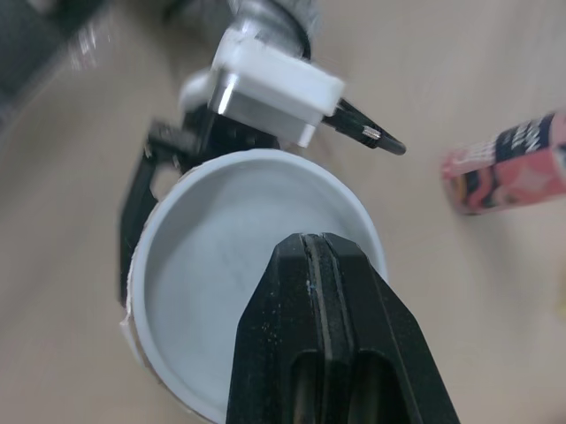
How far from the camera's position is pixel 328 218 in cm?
10.6

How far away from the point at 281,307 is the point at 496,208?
29.6 cm

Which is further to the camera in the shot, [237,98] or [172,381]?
[237,98]

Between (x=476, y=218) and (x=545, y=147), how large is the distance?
100 millimetres

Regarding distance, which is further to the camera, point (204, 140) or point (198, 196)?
point (204, 140)

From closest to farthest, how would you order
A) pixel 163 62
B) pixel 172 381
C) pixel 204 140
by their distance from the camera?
pixel 172 381
pixel 204 140
pixel 163 62

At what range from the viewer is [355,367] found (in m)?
0.057

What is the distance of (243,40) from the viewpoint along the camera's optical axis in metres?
0.116

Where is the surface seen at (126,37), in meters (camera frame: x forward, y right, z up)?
(0.222, -0.104, 0.114)

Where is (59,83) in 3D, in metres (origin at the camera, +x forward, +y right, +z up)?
(0.203, -0.134, 0.077)

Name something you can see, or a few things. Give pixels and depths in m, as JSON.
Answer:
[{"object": "white lid", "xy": [211, 292], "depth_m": 0.096}]

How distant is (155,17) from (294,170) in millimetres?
201

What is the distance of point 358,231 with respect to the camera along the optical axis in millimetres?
105

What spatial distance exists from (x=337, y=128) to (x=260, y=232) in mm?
66

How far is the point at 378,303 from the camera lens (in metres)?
0.065

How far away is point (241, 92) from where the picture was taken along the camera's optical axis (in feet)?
0.399

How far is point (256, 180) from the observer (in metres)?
0.098

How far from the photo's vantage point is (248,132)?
0.159 meters
